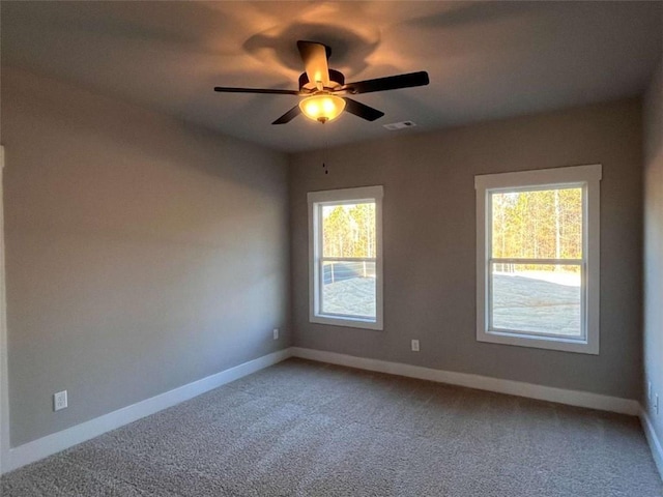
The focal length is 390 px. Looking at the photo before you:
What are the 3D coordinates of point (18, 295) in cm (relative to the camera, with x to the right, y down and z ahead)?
(-216, 32, 272)

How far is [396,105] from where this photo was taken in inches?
137

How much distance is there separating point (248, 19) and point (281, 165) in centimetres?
301

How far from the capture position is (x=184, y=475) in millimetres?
2570

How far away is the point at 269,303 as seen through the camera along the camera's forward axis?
496 centimetres

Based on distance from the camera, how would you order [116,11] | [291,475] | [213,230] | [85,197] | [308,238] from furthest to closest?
[308,238] > [213,230] > [85,197] > [291,475] > [116,11]

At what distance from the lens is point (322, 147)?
194 inches

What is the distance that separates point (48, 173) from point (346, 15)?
2.39 metres

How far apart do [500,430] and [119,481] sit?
278cm

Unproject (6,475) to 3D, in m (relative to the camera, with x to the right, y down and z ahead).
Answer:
(-2.12, 1.48, 2.57)

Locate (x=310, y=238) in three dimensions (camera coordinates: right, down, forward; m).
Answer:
(-0.28, -0.13, 5.16)

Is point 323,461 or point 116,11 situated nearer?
point 116,11

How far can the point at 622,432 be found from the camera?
3.10m

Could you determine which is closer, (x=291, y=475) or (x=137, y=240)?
(x=291, y=475)

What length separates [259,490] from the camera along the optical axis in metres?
2.42

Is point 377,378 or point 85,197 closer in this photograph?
point 85,197

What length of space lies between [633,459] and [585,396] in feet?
2.99

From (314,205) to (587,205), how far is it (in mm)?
2984

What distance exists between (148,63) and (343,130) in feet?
6.92

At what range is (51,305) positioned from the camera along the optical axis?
9.48 feet

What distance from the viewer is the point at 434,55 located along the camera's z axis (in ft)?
8.46

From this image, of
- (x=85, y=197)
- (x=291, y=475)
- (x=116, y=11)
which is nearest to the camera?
(x=116, y=11)

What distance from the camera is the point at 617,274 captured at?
11.3 ft
